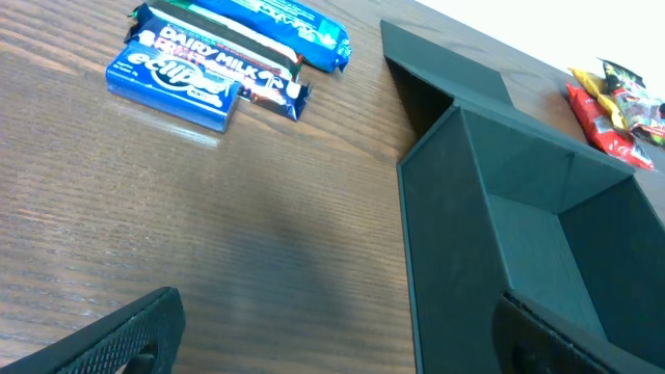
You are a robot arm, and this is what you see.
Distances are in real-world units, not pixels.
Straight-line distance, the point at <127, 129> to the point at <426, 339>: 0.234 metres.
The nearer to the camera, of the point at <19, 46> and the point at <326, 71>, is the point at <19, 46>.
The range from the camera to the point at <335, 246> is 0.234 metres.
